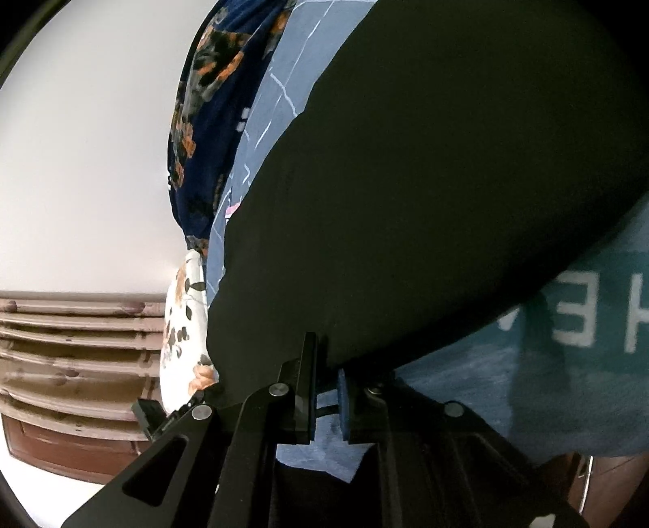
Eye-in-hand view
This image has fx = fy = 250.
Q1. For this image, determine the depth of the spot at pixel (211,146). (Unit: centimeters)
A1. Roughly 38.9 centimeters.

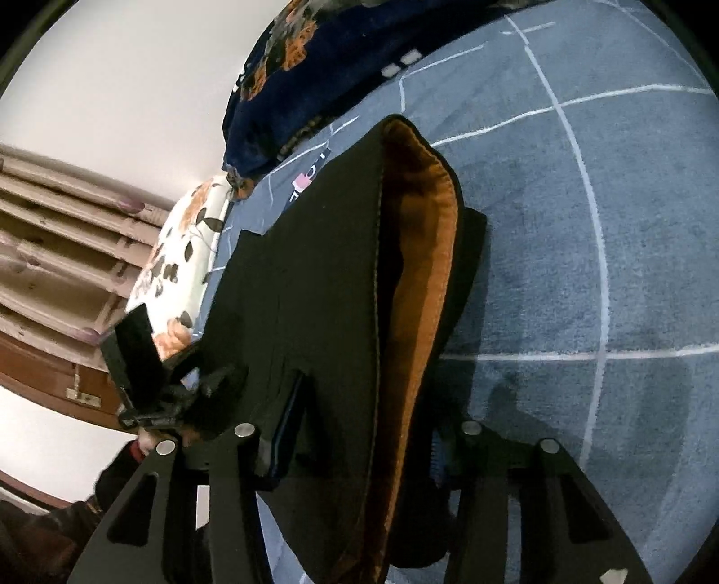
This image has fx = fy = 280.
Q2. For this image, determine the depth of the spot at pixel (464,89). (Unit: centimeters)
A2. Roughly 13.8 centimeters.

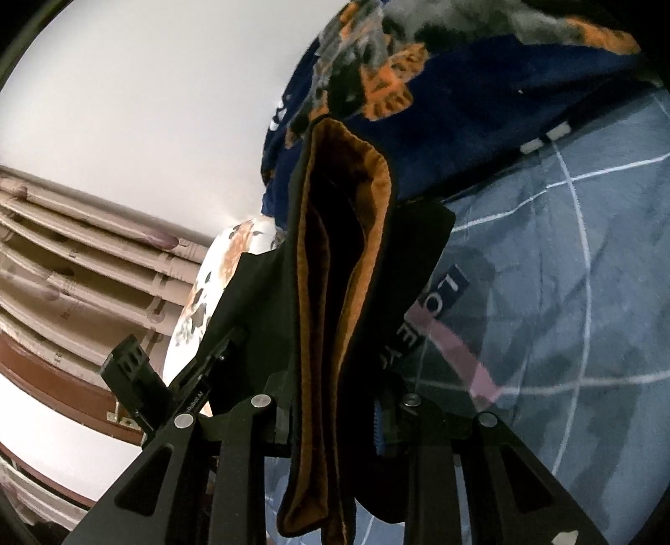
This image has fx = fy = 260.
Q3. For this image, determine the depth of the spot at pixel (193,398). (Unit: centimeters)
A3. Roughly 19.8 centimeters.

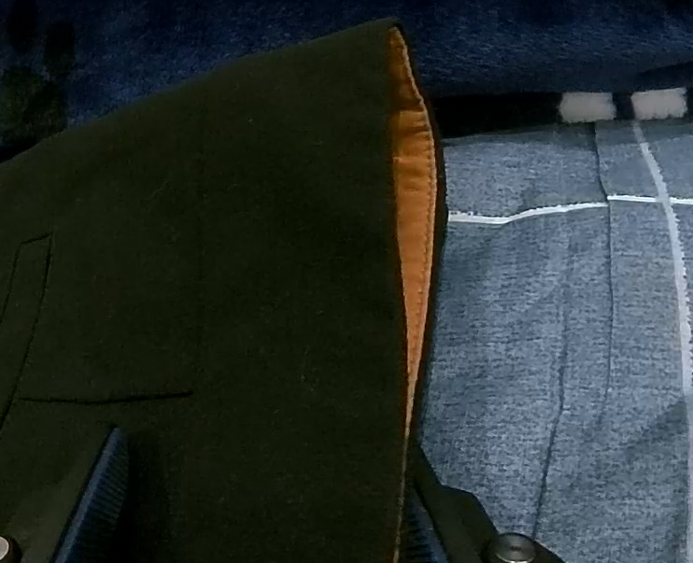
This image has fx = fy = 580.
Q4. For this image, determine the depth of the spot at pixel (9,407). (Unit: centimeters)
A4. Roughly 13.3 centimeters.

